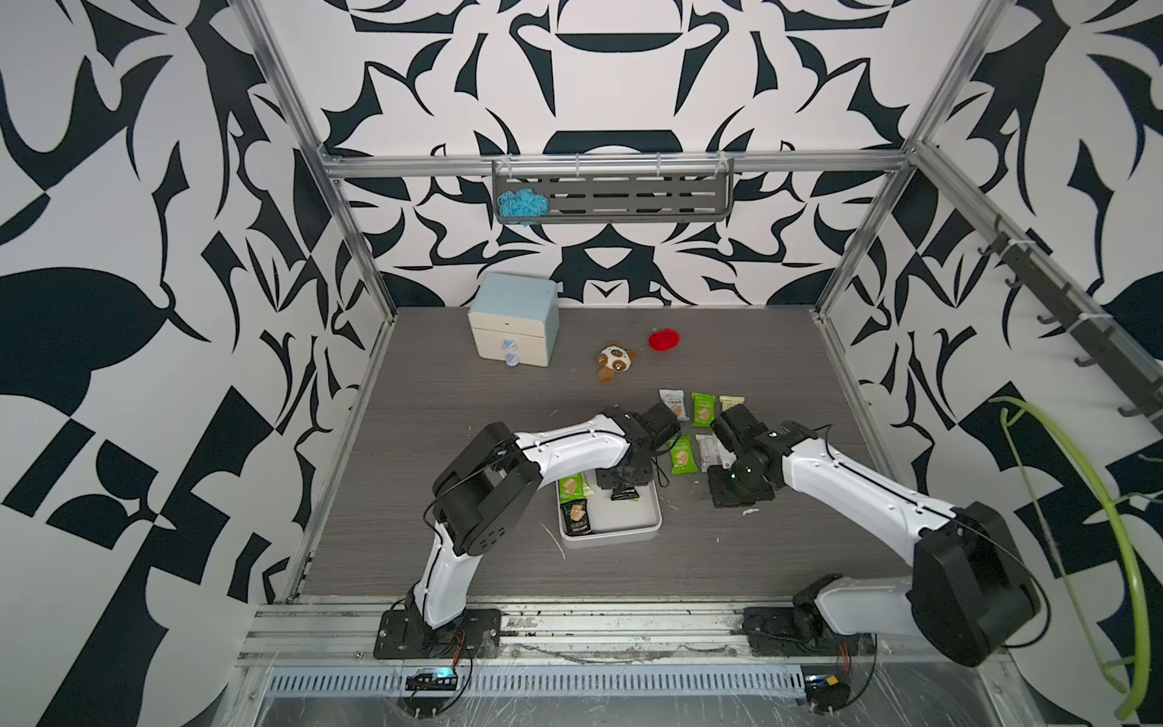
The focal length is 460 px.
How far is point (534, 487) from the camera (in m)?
0.504
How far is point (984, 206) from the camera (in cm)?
75.8
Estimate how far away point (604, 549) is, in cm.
84.0
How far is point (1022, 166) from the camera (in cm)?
70.9
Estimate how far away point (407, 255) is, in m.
1.133
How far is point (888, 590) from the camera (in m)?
0.536
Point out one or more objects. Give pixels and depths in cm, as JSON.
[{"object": "red plush heart", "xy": [666, 340], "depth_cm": 113.7}, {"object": "blue crochet item", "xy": [525, 205], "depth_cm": 92.1}, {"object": "brown white plush toy", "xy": [614, 358], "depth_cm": 108.2}]
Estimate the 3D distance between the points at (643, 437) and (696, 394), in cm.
41.8
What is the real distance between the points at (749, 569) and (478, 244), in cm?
90.2
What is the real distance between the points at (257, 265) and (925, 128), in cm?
124.3
